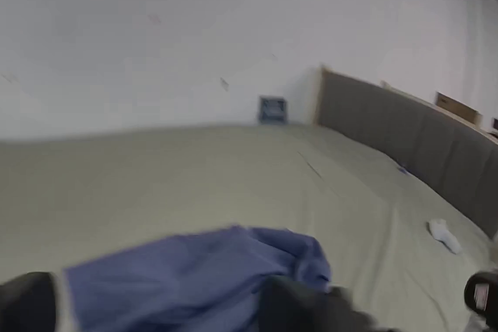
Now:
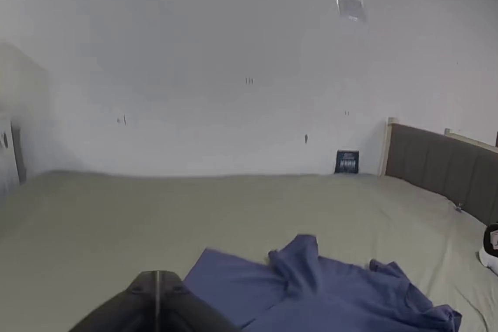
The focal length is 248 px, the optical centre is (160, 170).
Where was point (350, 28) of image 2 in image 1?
out of view
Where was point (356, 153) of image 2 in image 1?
[283, 101]
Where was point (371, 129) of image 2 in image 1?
[300, 75]
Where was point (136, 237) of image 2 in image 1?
[9, 224]
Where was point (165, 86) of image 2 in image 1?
[57, 32]
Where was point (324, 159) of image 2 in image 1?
[247, 107]
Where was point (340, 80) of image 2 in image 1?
[266, 21]
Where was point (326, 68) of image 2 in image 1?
[251, 8]
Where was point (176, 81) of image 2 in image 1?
[69, 25]
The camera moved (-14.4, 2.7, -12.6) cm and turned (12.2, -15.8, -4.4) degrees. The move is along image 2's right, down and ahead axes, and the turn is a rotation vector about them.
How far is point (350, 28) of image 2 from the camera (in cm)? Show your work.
Match in image 1: out of view, so can't triangulate
Estimated depth ≈ 97.3 cm
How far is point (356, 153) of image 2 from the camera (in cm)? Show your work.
Match in image 1: (283, 101)
Lens distortion: too large to triangulate
Estimated depth ≈ 115.9 cm
